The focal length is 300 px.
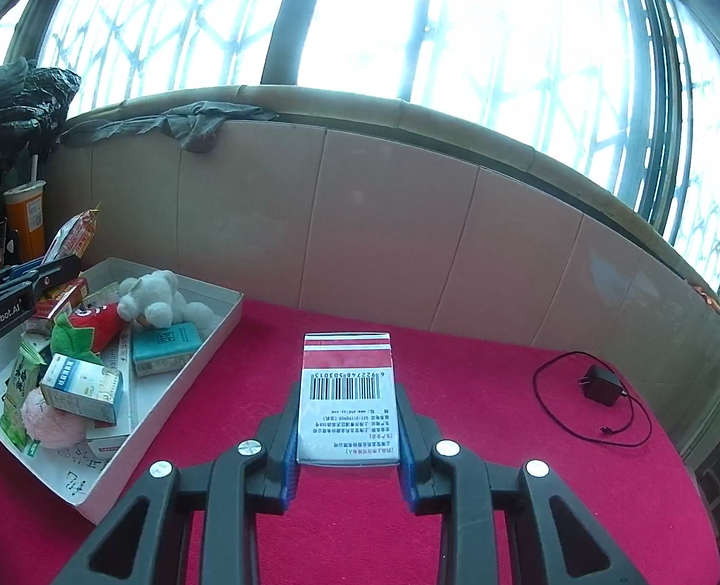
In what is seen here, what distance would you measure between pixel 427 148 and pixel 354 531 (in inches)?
15.71

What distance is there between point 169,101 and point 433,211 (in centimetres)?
41.0

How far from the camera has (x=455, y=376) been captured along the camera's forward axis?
1.171 feet

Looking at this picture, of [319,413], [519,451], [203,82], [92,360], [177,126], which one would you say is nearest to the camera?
[319,413]

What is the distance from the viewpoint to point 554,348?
1.527 ft

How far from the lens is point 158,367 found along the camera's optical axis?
0.240 meters

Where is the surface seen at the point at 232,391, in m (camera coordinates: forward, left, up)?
(0.264, 0.124, -0.095)

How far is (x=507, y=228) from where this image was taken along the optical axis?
0.380 meters

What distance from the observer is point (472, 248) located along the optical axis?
39.3 cm

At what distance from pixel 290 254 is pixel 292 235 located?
0.085 ft

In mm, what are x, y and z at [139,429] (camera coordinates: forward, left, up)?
(158, 158, -95)

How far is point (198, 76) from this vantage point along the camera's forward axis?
449mm

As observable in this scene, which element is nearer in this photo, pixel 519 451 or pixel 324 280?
pixel 519 451

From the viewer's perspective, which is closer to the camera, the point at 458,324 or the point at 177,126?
the point at 177,126

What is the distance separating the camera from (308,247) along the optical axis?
1.284ft

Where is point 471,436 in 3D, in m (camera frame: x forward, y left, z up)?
(0.271, -0.116, -0.145)

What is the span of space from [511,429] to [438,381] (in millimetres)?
107

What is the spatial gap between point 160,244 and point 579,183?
0.673 meters

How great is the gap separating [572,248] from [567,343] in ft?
0.606

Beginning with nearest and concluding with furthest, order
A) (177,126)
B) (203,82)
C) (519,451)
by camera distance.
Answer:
(519,451), (177,126), (203,82)

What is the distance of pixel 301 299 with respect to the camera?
0.422 metres

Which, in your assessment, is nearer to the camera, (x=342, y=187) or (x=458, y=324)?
(x=342, y=187)

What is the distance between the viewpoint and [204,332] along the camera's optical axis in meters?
0.303
